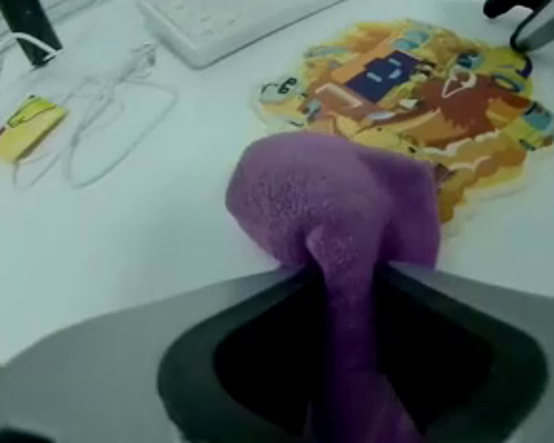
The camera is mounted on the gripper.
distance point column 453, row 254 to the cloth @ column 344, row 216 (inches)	2.7
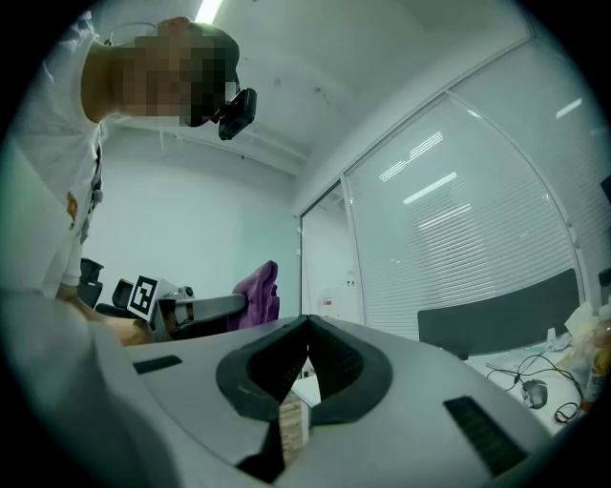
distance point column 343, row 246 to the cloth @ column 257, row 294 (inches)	79.1
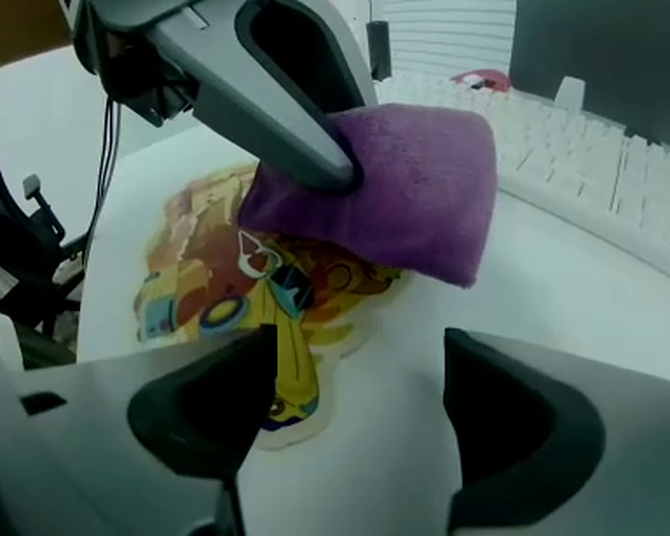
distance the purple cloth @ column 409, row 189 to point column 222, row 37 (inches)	4.3
